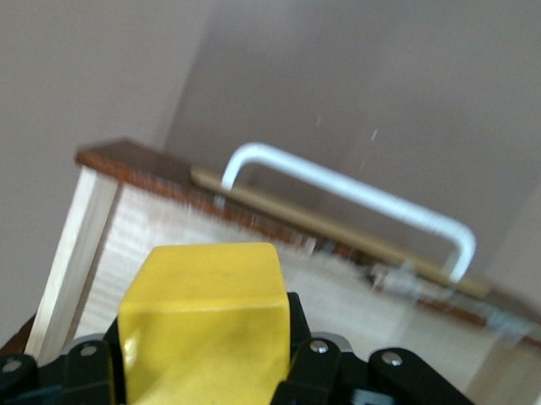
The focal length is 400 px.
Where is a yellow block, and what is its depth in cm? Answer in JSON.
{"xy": [204, 313], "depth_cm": 11.2}
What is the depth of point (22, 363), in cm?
10.6
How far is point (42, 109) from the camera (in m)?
0.394
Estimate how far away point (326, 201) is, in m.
0.397
